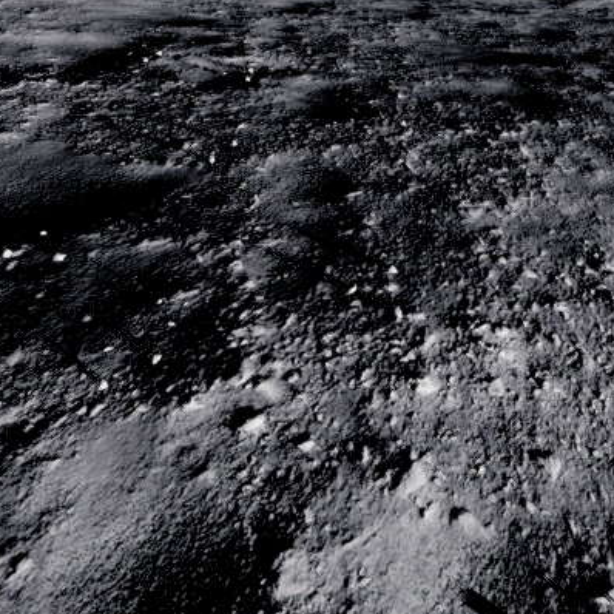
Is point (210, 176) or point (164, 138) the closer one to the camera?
point (210, 176)

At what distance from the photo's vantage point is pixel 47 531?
141 cm

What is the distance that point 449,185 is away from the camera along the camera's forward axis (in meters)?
3.15

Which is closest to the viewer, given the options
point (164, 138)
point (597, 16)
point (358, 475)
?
point (358, 475)

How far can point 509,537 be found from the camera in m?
1.58

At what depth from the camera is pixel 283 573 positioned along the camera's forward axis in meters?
1.42

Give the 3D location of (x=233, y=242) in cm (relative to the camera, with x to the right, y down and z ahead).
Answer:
(-37, -33, 242)

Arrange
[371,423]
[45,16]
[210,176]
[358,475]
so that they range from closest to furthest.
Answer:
[358,475], [371,423], [210,176], [45,16]

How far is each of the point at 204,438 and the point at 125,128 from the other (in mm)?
2541

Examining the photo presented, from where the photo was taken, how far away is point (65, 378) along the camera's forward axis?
1.74 meters

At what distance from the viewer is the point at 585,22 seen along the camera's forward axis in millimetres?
9121

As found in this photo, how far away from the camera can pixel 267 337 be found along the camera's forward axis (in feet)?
6.49

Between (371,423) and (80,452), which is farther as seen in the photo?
(371,423)

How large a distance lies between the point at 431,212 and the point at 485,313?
0.86 metres

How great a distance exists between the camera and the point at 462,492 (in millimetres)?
1645

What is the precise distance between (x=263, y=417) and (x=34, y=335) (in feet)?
3.02

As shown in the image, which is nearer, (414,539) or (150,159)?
(414,539)

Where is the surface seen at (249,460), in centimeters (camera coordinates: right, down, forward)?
(-19, 47, 162)

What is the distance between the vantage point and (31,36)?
428cm

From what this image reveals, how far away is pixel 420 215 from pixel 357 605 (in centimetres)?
200

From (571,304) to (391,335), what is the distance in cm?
96

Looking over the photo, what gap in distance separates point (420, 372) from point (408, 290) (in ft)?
1.55

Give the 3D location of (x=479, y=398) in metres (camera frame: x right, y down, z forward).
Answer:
(0.63, 0.32, 1.90)
